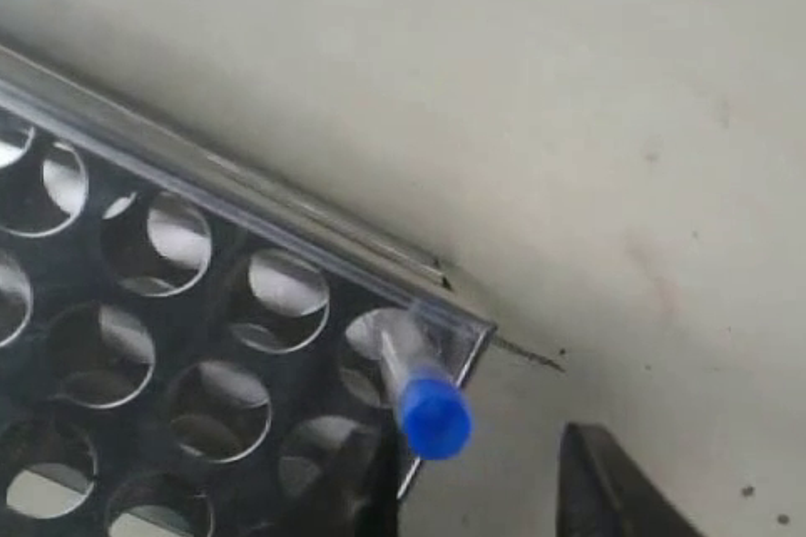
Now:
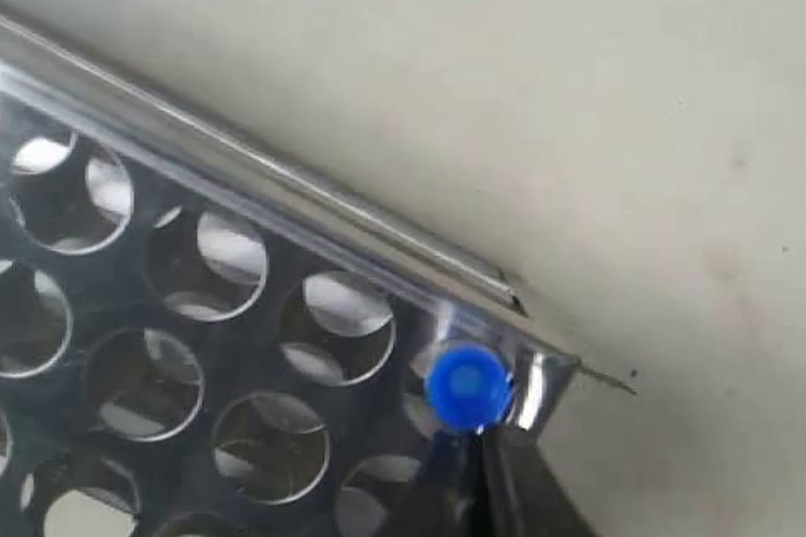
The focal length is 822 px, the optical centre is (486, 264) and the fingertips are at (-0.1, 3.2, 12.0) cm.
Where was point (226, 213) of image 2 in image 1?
[173, 197]
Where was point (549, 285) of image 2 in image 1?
[480, 271]
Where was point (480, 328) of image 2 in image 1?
[409, 300]
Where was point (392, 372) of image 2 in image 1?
[328, 340]
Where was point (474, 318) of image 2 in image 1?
[402, 291]
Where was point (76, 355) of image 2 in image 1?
[36, 330]
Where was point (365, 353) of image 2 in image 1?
[303, 327]
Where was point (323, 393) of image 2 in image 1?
[265, 361]
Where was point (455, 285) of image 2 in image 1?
[386, 263]
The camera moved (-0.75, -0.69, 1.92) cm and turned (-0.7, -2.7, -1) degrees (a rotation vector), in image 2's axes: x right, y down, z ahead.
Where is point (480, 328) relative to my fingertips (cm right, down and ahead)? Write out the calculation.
Match in image 1: (409, 300)
Lens distortion: small
Corrected for the turn = (409, 300) rotated by (0.7, 2.7, 1) degrees = (447, 289)
Shift in y = 289 - 328 = -39 px
Pixels from centre = 289 - 264 = 25 px
Depth = (focal length * move down - pixels from centre * move ahead) / shift = (822 * (-0.69) - 25 * 1.92) / (-39) = (-567.18 - 48) / (-39) = -615.18 / (-39) = 15.8 cm
Right of the camera = (x - centre x) * depth / focal length = (480 - 486) * 15.8 / 822 = -0.1 cm
Down from the camera = (y - centre y) * depth / focal length = (328 - 264) * 15.8 / 822 = 1.2 cm
From the fingertips = (right, down, depth) - fingertips = (-0.1, 1.2, 15.8) - (-0.1, 3.2, 12.0) = (0.0, -2.0, 3.8) cm
Would closing now pinch that exact spot? no
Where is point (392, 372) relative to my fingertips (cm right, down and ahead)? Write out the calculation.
Match in image 1: (328, 340)
Lens distortion: small
Corrected for the turn = (328, 340) rotated by (0.7, 2.7, 1) degrees = (367, 327)
Shift in y = 327 - 372 = -45 px
Pixels from centre = 327 - 264 = 63 px
Depth = (focal length * move down - pixels from centre * move ahead) / shift = (822 * (-0.69) - 63 * 1.92) / (-45) = (-567.18 - 120.96) / (-45) = -688.14 / (-45) = 15.3 cm
Right of the camera = (x - centre x) * depth / focal length = (392 - 486) * 15.3 / 822 = -1.7 cm
Down from the camera = (y - centre y) * depth / focal length = (372 - 264) * 15.3 / 822 = 2.0 cm
From the fingertips = (right, down, depth) - fingertips = (-1.7, 2.0, 15.3) - (-0.1, 3.2, 12.0) = (-1.6, -1.2, 3.3) cm
Would closing now pinch that exact spot? no
